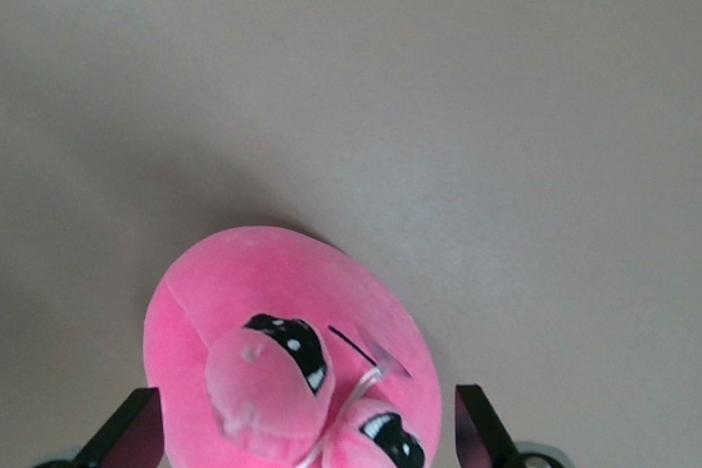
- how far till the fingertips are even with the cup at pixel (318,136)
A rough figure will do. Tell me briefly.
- The camera can't see the cup from here.
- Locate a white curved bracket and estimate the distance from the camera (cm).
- I don't see a white curved bracket.
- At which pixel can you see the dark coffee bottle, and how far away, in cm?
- The camera can't see the dark coffee bottle from here.
- whats the distance to the toy at pixel (300,355) from the gripper fingers
A rough figure will do. Tell me briefly.
- About 2 centimetres from the toy at pixel (300,355).
